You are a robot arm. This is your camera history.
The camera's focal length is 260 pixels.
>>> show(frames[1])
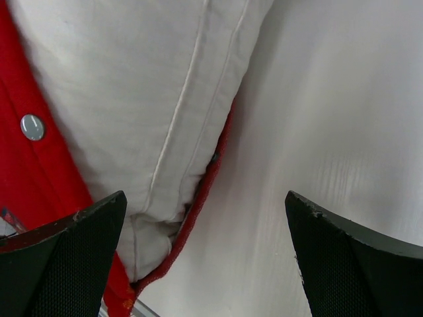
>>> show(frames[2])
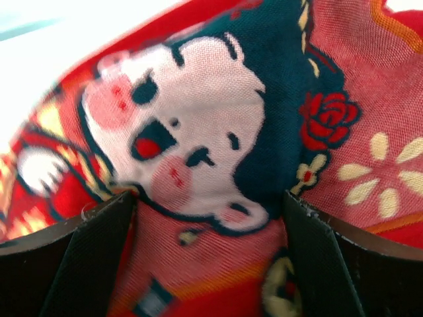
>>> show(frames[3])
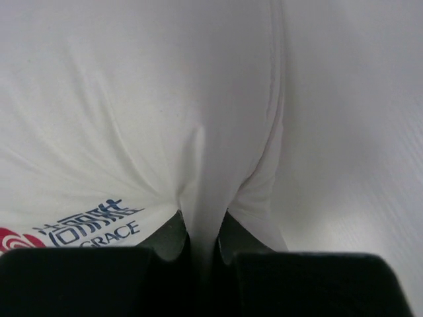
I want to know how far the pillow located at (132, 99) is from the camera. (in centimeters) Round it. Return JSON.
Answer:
{"estimate_cm": 23}
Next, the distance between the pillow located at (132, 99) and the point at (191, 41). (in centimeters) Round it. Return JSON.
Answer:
{"estimate_cm": 7}
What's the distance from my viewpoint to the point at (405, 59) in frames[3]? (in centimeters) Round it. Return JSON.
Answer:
{"estimate_cm": 21}
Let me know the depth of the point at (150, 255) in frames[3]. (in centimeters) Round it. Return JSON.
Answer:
{"estimate_cm": 3}
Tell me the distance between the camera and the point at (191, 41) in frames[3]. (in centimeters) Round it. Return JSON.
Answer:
{"estimate_cm": 23}
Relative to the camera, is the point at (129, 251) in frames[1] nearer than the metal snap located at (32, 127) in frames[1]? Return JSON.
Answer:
{"estimate": false}
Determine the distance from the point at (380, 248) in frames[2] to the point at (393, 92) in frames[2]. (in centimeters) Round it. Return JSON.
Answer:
{"estimate_cm": 10}
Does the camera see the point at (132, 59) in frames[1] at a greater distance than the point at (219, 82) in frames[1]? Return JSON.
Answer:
{"estimate": false}
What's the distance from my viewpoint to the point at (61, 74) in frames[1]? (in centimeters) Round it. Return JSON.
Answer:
{"estimate_cm": 14}
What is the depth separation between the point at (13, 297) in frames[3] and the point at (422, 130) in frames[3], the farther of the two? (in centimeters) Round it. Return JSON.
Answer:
{"estimate_cm": 17}
